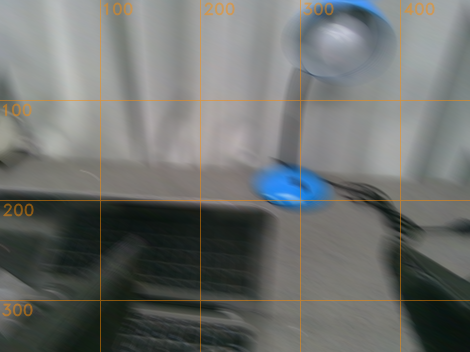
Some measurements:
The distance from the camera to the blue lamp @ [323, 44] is 0.366 m.
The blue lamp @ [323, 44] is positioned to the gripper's right.
